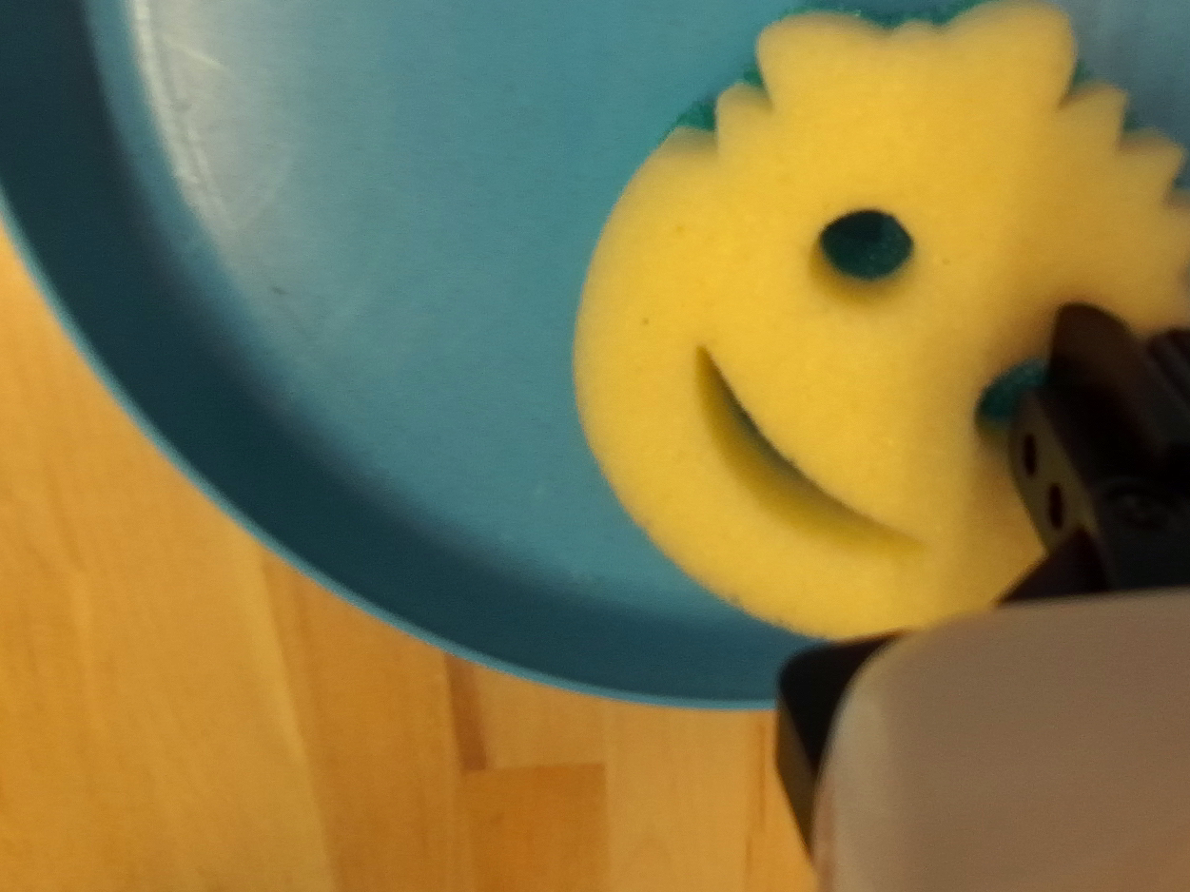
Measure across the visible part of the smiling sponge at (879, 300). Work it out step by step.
True span ≈ 10.1 cm
Edges: (691, 576), (1068, 26)
Span in the image = sqrt((1068 - 691)^2 + (576 - 26)^2) = 667 px
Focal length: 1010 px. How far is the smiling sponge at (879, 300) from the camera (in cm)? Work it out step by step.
Distance from the camera = focal length * true span / span in the image = 1010 * 10.1 / 667 = 15.3 cm
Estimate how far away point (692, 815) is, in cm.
26.0
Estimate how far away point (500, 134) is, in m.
0.177
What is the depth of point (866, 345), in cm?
15.2
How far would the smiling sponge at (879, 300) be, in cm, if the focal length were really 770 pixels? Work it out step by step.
Distance from the camera = focal length * true span / span in the image = 770 * 10.1 / 667 = 11.7 cm
